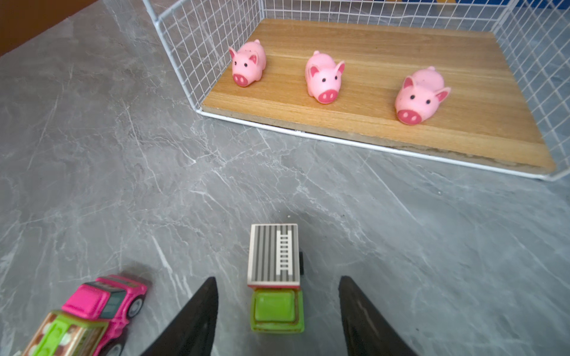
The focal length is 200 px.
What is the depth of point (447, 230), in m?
0.14
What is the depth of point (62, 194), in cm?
17.8
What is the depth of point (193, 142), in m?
0.20
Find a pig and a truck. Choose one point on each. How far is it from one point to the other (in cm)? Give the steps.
Pig: at (424, 90), depth ≈ 15.3 cm
Truck: at (80, 330), depth ≈ 9.6 cm
Gap in the image plane ≈ 24.5 cm
Depth gap = 15.3 - 9.6 = 5.7 cm
Total distance = sqrt(gap in the image plane^2 + depth gap^2) = sqrt(24.5^2 + 5.7^2) = 25.2 cm
